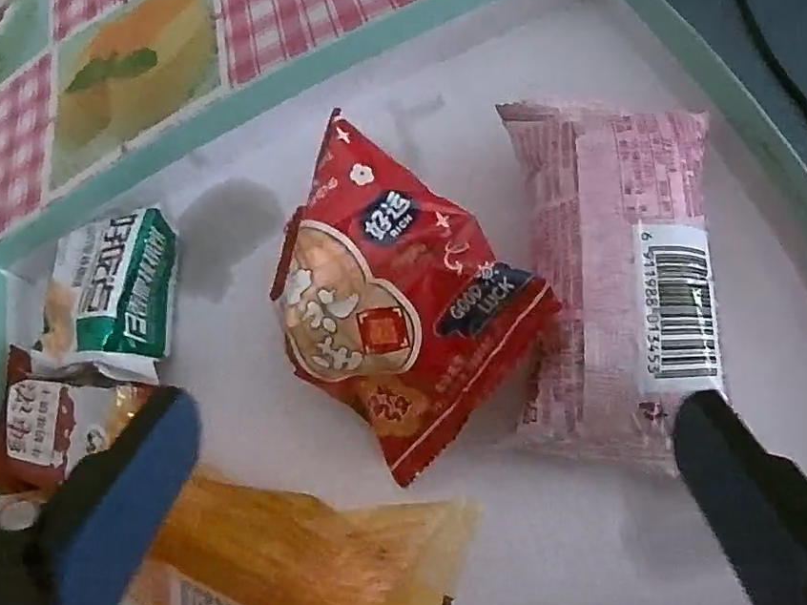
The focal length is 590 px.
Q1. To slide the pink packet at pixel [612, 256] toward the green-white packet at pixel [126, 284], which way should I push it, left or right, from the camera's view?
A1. left

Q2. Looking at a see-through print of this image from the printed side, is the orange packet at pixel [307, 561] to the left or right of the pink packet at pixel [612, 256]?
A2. left

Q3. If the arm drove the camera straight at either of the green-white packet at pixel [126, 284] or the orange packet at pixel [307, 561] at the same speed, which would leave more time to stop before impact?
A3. the green-white packet

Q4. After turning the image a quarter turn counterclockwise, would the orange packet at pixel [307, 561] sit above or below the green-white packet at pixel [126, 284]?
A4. above

